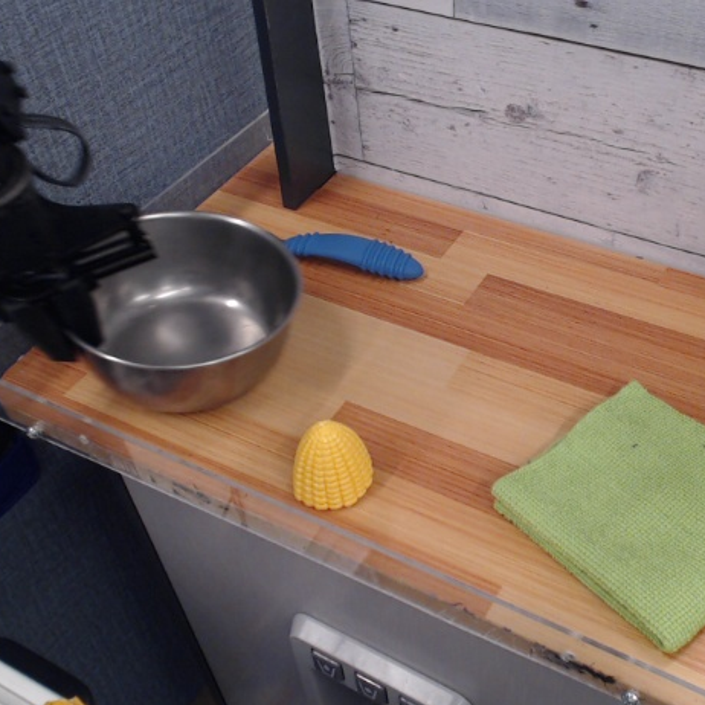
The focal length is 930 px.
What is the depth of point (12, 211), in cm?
37.3
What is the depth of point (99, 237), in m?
0.408
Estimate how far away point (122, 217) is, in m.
0.413
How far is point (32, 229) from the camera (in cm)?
38.5
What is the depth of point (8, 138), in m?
0.357
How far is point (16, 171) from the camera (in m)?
0.367
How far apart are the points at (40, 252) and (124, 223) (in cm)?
3.7
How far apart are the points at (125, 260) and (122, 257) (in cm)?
0.3
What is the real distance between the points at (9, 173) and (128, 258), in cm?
7.5
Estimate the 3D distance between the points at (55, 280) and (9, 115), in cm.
8.7
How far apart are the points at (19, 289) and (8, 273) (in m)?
0.021
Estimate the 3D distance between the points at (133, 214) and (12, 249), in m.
0.053
